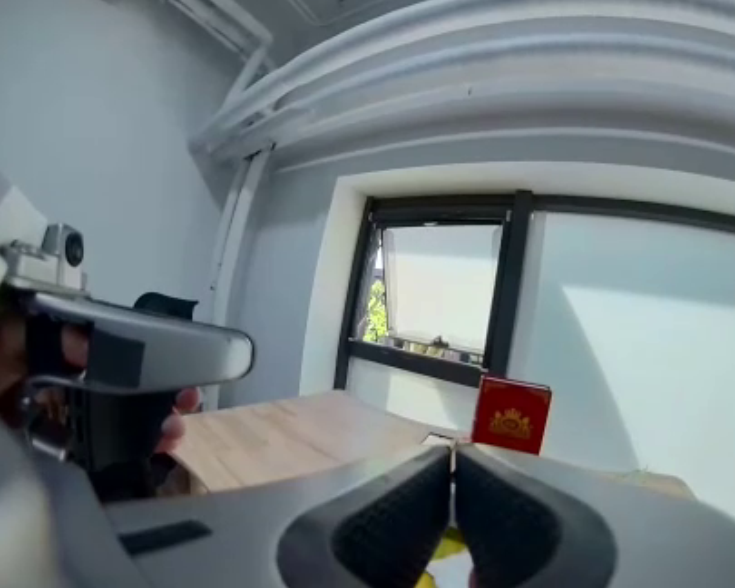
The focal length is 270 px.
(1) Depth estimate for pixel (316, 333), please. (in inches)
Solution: 59 in
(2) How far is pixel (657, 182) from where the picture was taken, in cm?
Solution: 60 cm
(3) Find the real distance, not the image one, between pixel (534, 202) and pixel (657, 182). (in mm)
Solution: 553 mm
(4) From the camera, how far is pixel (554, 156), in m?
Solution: 0.80 m
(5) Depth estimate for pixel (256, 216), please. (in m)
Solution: 1.96 m
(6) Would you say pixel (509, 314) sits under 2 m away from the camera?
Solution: yes
